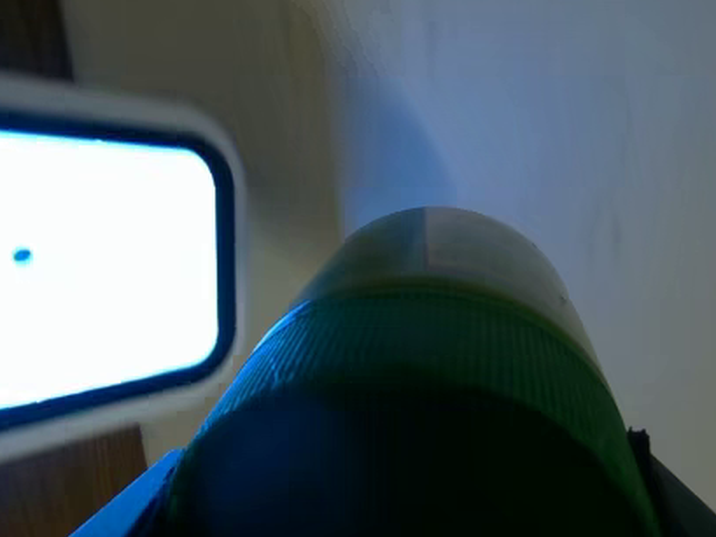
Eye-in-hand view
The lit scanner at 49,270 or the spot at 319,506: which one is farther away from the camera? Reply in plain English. The lit scanner at 49,270 is farther.
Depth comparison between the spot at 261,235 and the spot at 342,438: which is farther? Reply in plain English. My answer is the spot at 261,235.
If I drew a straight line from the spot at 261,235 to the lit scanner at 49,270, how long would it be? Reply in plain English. 0.08 m or so.
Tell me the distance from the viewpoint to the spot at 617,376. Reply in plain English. Somewhere near 0.18 m.
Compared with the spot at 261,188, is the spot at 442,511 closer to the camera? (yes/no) Yes.
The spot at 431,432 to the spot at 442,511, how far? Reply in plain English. The distance is about 0.01 m.
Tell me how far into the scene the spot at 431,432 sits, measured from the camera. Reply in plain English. 0.06 m or so.
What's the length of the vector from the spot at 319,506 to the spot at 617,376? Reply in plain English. Estimated: 0.14 m.
